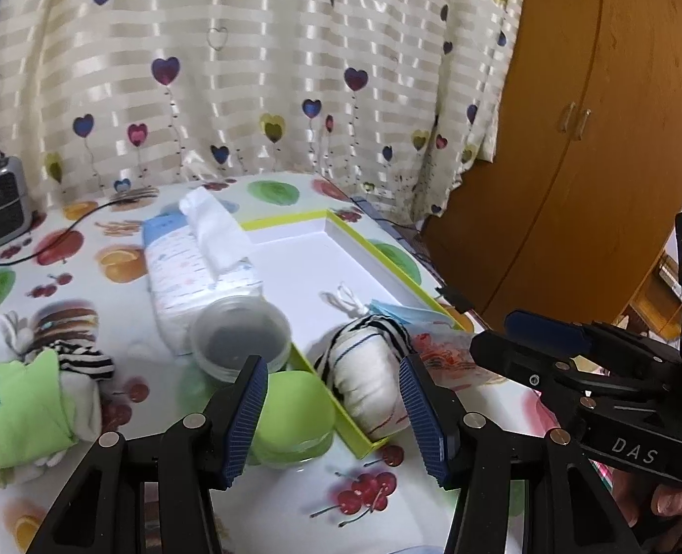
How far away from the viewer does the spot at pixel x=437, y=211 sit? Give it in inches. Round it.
40 in
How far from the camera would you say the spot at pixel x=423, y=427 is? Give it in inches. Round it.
3 in
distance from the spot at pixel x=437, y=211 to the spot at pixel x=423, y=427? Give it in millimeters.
1009 mm
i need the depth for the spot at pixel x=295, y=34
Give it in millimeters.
484 mm
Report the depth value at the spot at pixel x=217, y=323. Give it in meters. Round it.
0.19 m
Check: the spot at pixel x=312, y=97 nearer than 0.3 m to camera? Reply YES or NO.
NO
